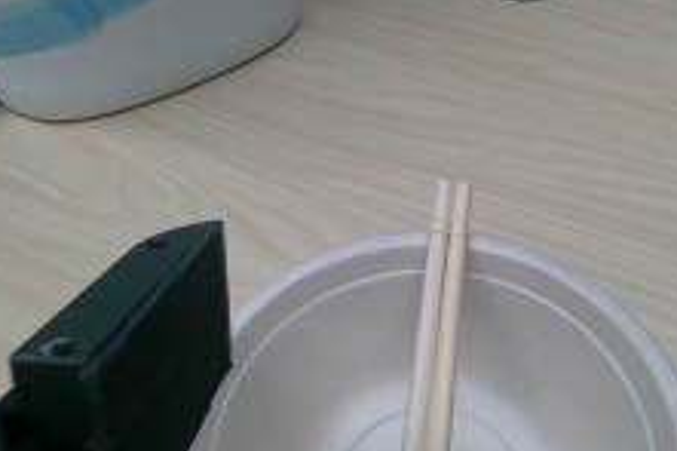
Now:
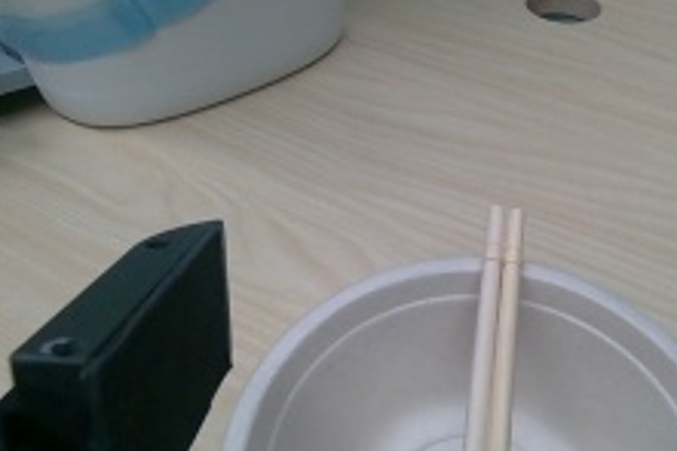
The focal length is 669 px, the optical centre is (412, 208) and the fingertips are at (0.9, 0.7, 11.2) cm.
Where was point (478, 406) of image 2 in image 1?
[421, 381]
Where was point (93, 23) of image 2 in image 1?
[37, 14]
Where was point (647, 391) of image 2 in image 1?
[593, 355]
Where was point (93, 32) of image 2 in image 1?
[38, 23]
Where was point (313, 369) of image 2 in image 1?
[262, 347]
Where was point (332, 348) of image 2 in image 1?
[280, 326]
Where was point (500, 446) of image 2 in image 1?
[442, 423]
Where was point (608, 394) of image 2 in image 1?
[556, 361]
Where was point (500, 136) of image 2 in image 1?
[456, 115]
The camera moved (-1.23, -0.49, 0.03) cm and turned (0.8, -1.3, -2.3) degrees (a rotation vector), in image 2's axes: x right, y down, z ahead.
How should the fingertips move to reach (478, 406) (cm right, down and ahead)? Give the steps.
Same point in image 1: (421, 381)
Lens distortion: small
With the camera's turn undone = (421, 381) rotated by (-0.8, 1.3, 2.3) degrees = (429, 392)
Shift in x = 429 - 478 = -49 px
Pixels from centre = 429 - 412 = 17 px
Depth = (focal length × move right - pixels from centre × move ahead) / shift = (669 × (-1.23) - 17 × 0.03) / (-49) = (-822.87 - 0.51) / (-49) = -823.38 / (-49) = 16.8 cm
Right of the camera = (x - centre x) × depth / focal length = (478 - 412) × 16.8 / 669 = 1.7 cm
Down from the camera = (y - centre y) × depth / focal length = (406 - 208) × 16.8 / 669 = 5.0 cm
Offset = (right, down, depth) - fingertips = (1.7, 5.0, 16.8) - (0.9, 0.7, 11.2) = (0.8, 4.3, 5.6) cm
Between the fingers? no
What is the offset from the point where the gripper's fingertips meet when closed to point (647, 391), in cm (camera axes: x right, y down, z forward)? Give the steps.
Same point in image 1: (593, 355)
Lens distortion: small
With the camera's turn undone = (593, 355) rotated by (-0.8, 1.3, 2.3) degrees = (604, 373)
Shift in x = 604 - 647 = -43 px
Pixels from centre = 604 - 412 = 192 px
Depth = (focal length × move right - pixels from centre × move ahead) / shift = (669 × (-1.23) - 192 × 0.03) / (-43) = (-822.87 - 5.76) / (-43) = -828.63 / (-43) = 19.3 cm
Right of the camera = (x - centre x) × depth / focal length = (647 - 412) × 19.3 / 669 = 6.8 cm
Down from the camera = (y - centre y) × depth / focal length = (391 - 208) × 19.3 / 669 = 5.3 cm
Offset = (right, down, depth) - fingertips = (6.8, 5.3, 19.3) - (0.9, 0.7, 11.2) = (5.9, 4.6, 8.1) cm
Between the fingers? no
